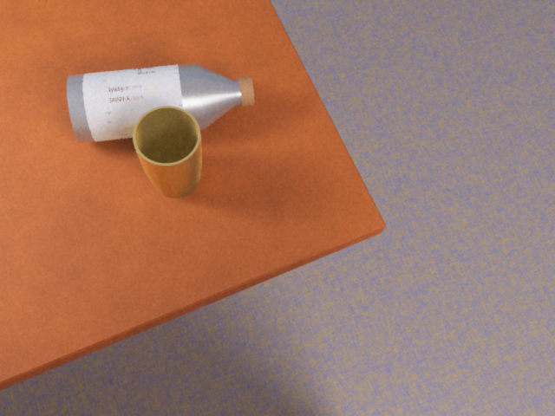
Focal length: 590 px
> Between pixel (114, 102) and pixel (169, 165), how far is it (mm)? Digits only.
102
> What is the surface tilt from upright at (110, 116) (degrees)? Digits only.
42
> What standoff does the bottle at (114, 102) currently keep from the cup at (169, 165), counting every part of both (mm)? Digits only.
9
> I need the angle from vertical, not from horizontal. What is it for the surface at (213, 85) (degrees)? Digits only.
58
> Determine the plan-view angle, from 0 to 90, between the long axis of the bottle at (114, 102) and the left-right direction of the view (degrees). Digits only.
9
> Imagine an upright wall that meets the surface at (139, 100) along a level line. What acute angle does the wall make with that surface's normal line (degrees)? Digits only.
27
